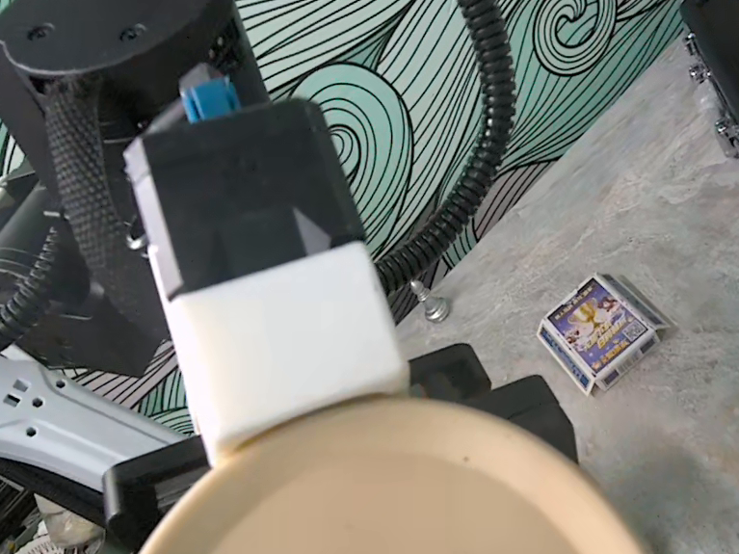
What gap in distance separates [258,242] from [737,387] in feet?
1.490

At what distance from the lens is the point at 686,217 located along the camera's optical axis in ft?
1.890

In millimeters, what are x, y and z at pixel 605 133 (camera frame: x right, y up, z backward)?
(267, 146, -734)

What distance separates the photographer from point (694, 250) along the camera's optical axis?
0.546 metres

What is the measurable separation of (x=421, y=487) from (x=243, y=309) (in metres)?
0.033

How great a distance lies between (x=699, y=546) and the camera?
392 mm

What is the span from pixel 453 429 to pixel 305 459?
0.020 m

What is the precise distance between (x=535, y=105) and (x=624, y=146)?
136 millimetres

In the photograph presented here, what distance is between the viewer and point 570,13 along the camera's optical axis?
30.28 inches

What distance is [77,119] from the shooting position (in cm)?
16.5

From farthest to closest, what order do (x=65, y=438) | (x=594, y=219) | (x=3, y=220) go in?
(x=594, y=219) > (x=65, y=438) > (x=3, y=220)

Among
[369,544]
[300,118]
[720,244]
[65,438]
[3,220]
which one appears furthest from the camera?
[720,244]

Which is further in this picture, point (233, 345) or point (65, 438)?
point (65, 438)

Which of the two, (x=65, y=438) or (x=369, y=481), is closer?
(x=369, y=481)

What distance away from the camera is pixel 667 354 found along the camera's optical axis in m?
0.499

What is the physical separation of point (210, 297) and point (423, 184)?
0.714m

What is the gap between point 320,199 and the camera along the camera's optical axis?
3.84 inches

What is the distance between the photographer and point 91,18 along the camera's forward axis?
0.173 metres

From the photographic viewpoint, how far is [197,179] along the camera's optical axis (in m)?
0.097

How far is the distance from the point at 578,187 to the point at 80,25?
61.6 cm

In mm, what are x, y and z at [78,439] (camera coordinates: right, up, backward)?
(-188, -101, -424)

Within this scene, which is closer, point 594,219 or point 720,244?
point 720,244

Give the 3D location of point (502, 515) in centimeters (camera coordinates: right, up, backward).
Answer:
(1.8, -3.0, -8.3)
